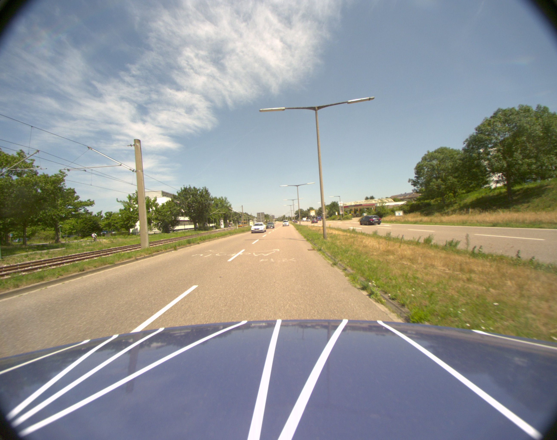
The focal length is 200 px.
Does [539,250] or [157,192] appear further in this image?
[157,192]

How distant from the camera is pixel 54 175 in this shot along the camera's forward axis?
22067 millimetres

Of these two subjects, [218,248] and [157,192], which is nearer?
[218,248]

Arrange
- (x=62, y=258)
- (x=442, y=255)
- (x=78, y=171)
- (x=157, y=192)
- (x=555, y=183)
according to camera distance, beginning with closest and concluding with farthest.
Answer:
(x=442, y=255) < (x=78, y=171) < (x=62, y=258) < (x=555, y=183) < (x=157, y=192)

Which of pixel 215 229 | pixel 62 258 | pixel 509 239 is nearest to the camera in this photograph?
pixel 509 239

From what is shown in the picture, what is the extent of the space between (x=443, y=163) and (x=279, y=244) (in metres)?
33.2

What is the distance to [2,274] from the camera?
9677mm

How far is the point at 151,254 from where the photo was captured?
953 centimetres

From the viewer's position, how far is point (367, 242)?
10.1m

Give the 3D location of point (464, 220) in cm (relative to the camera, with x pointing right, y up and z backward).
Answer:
(1744, 19, -1844)

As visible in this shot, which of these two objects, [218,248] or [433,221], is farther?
[433,221]

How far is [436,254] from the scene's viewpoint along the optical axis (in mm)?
6863

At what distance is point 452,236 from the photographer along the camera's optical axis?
12044mm

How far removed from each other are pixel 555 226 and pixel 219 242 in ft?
70.7

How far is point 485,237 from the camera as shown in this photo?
34.2 ft

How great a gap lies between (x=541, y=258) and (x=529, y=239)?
182 inches

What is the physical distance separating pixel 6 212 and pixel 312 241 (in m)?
31.3

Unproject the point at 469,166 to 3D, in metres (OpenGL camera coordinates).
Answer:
(22.86, 6.66, -23.57)

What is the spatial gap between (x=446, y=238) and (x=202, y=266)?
1310cm

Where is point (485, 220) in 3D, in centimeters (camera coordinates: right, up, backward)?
(1691, 18, -1606)

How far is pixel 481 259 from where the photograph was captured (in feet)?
18.1

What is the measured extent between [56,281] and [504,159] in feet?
123

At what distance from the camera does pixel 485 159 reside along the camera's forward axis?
72.6ft
